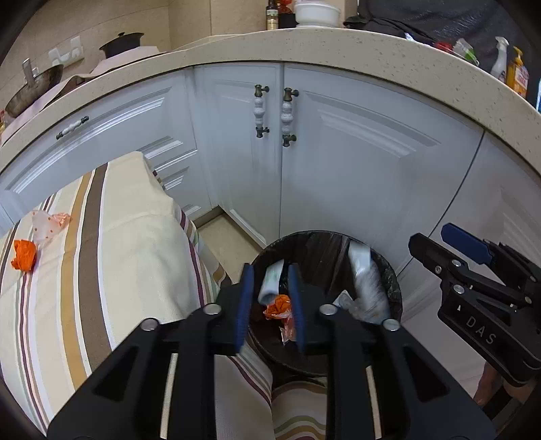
Depth estimate for the spot at pixel <113, 177>, please.
About 25.0 cm.

Of the spot at pixel <150, 92> and the spot at pixel <429, 305>, which sits deeper in the scene?
It would be the spot at pixel <150, 92>.

Calculate the distance from the spot at pixel <429, 305> to the spot at pixel <113, 177>.
Best guess: 61.2 cm.

Judging by depth only, is the spot at pixel <265, 383> nearer to the viewer than the spot at pixel <238, 126>?
yes

Depth of the spot at pixel <318, 346> from the viewer?
Maybe 6.4 cm.

Estimate how far the spot at pixel <265, 383> lies from the spot at pixel <318, 346> in the physical scene.
They're about 17.5 cm apart.

distance camera the spot at pixel <254, 188>
Roughly 61.5 cm.

